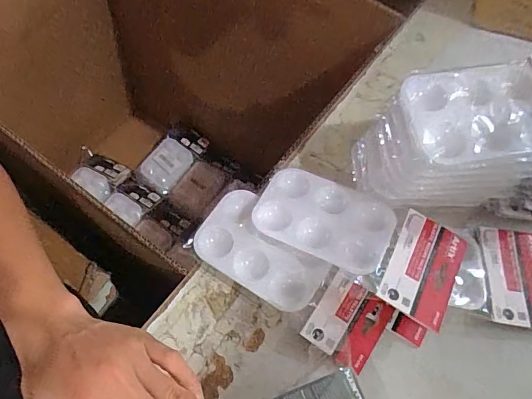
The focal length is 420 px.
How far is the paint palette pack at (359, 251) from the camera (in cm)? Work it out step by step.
Edges: (268, 182), (453, 288)
True size ≈ 19.9 cm
Size in the image = √((453 - 268)² + (288 - 182)²) = 213 px
Depth = focal length · true size / size in the image = 420 · 19.9 / 213 = 39.2 cm
